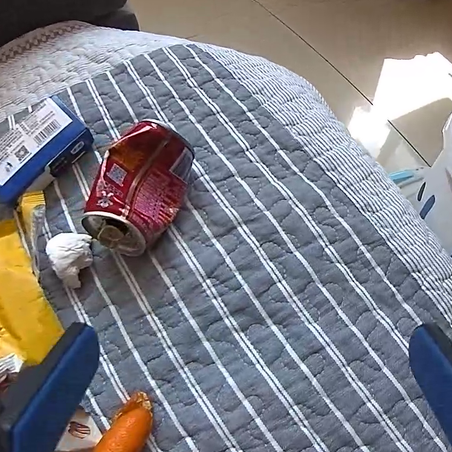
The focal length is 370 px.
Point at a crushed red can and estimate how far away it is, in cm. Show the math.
Location: (139, 187)
Edge pixels: (114, 253), (165, 125)
Apparent size = √((165 − 114)² + (253 − 125)²) = 138 px
Real size ≈ 9.3 cm
Distance from the camera = focal length × real size ÷ apparent size = 370 × 9.3 ÷ 138 = 24.9 cm
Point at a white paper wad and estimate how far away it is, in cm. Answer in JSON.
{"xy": [69, 257], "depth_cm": 22.9}
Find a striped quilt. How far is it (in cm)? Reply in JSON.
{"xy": [269, 265], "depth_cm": 25.3}
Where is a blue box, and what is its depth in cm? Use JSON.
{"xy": [36, 147], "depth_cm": 26.0}
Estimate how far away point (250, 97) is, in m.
0.321
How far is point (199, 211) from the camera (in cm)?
27.1
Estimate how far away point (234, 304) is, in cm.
24.1
